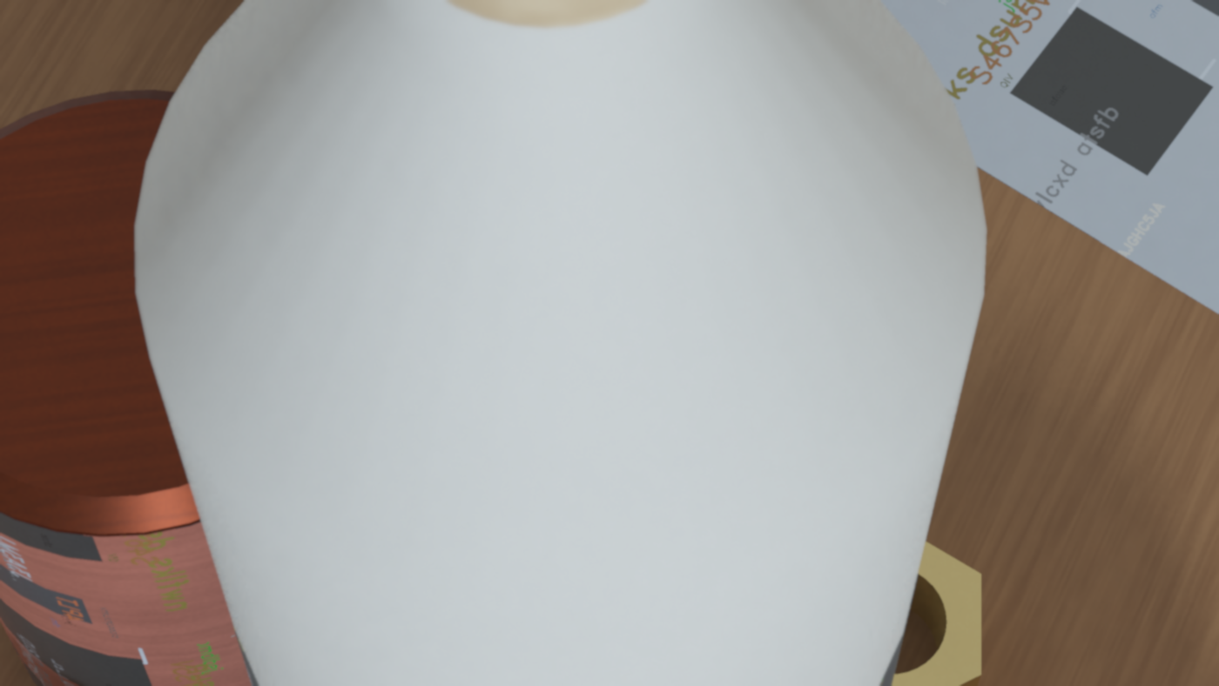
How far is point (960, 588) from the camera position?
1.737ft

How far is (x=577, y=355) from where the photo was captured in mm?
278

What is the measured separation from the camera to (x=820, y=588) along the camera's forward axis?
1.024 feet

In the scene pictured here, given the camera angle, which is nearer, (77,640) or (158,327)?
(158,327)

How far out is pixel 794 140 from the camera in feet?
0.914

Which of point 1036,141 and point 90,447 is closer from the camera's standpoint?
point 90,447

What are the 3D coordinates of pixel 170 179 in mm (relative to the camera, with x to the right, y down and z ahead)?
(-44, -16, 308)

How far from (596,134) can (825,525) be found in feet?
0.180

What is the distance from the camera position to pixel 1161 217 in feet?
1.905

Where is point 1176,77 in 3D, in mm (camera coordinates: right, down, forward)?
(110, -52, 594)

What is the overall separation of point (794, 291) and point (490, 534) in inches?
1.46

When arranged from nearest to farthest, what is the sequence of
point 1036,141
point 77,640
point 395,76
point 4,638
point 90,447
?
point 395,76 < point 90,447 < point 77,640 < point 4,638 < point 1036,141

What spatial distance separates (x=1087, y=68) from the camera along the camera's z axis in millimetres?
595

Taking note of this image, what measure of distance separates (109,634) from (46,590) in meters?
0.015

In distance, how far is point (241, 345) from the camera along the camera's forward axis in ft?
0.967

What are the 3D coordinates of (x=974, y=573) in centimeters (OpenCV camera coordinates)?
(6.3, 4.0, 53.1)

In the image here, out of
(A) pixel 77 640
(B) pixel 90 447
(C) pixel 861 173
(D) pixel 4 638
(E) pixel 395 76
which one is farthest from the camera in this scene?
(D) pixel 4 638

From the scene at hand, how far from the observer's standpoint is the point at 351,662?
0.323m

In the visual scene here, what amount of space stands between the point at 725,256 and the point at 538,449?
1.01 inches

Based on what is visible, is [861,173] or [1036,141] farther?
[1036,141]

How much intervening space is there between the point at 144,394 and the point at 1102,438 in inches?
7.75

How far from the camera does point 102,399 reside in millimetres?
443

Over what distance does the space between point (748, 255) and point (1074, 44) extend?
33.2 centimetres
